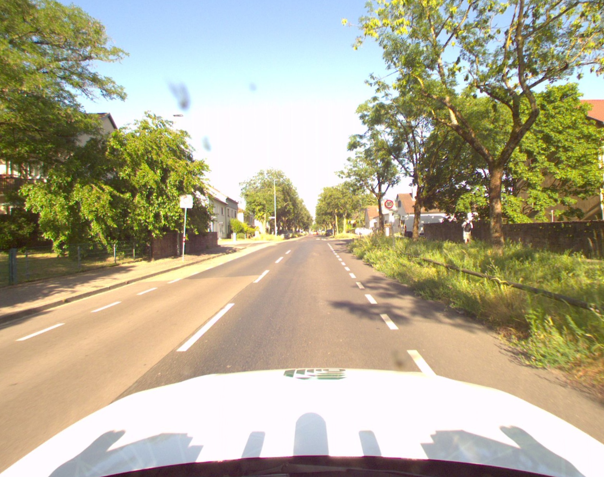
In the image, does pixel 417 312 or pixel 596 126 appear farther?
pixel 596 126

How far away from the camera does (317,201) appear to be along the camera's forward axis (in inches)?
3119

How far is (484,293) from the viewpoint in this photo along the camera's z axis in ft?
20.3

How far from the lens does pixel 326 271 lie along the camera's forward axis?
43.3ft

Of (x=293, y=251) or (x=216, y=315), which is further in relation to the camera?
(x=293, y=251)

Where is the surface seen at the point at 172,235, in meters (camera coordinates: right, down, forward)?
(-7.76, -0.22, 22.94)

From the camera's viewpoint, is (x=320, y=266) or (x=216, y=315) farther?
(x=320, y=266)

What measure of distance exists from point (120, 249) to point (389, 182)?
743 inches

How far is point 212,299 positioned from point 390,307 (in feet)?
12.7

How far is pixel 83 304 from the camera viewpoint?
358 inches

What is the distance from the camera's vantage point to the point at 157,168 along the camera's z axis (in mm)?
19313

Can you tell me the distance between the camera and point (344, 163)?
95.9ft

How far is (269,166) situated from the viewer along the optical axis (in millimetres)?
63732

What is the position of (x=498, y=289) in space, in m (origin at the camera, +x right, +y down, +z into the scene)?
(3.32, 0.85, 6.37)

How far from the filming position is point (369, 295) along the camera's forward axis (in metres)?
8.63

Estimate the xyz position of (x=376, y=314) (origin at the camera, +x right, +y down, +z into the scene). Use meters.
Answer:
(1.31, 1.32, 6.69)

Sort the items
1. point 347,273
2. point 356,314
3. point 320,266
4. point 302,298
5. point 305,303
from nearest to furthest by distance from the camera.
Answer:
point 356,314 → point 305,303 → point 302,298 → point 347,273 → point 320,266

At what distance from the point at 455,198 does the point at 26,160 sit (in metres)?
23.4

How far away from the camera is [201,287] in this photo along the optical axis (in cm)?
1057

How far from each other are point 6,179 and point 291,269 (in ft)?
63.2

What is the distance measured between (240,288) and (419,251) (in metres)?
5.29

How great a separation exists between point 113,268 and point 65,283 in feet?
13.8

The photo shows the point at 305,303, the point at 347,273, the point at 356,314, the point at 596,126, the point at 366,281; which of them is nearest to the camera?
the point at 356,314
